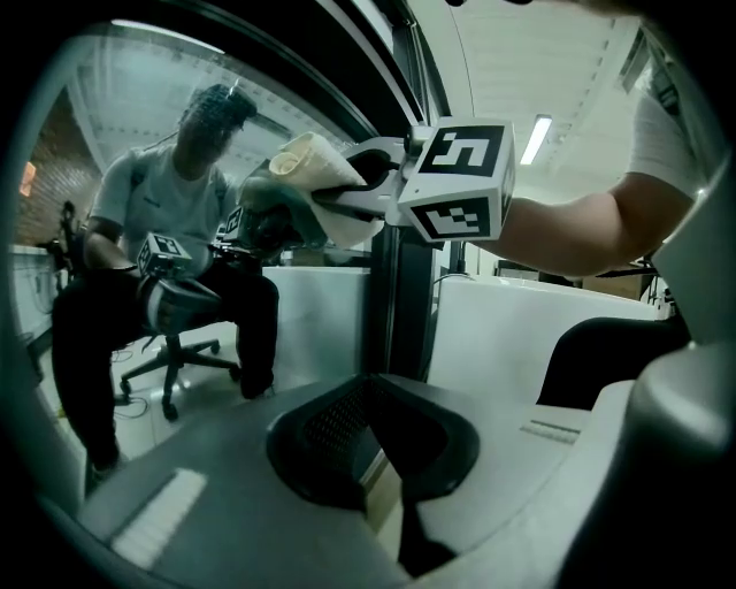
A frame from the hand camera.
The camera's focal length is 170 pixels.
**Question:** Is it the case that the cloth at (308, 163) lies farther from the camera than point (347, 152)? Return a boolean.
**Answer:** false

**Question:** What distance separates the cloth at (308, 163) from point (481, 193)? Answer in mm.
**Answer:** 129 mm

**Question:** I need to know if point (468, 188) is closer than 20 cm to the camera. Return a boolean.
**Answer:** true

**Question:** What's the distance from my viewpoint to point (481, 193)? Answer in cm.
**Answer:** 8 cm

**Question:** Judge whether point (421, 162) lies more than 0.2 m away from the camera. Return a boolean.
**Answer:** false

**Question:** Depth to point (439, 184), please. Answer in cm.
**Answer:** 9 cm

